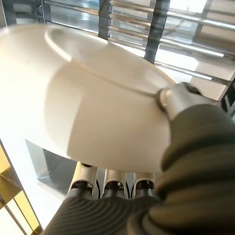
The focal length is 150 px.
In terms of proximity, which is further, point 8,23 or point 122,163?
point 8,23

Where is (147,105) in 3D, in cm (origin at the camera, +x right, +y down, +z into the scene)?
(1.8, -0.7, 8.7)

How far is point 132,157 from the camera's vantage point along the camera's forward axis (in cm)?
8.3

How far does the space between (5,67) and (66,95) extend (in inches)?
1.46

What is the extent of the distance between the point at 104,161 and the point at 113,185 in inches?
0.63

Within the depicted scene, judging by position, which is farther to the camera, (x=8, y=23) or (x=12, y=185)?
(x=12, y=185)

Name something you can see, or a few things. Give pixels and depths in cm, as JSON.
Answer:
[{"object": "white plate", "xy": [87, 102], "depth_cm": 8.2}]

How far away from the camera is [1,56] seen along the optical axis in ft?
0.286

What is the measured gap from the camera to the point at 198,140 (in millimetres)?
48

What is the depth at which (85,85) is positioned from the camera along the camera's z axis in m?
0.084

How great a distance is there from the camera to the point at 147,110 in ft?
0.283

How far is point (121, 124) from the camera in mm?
82

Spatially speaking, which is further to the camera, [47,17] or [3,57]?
[47,17]

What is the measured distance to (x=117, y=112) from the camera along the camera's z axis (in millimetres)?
83

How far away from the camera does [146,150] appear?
0.084 metres

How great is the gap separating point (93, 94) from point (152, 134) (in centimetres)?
4.0

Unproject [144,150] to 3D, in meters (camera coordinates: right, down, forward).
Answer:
(0.015, 0.019, 0.083)

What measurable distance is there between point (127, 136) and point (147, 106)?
0.022m
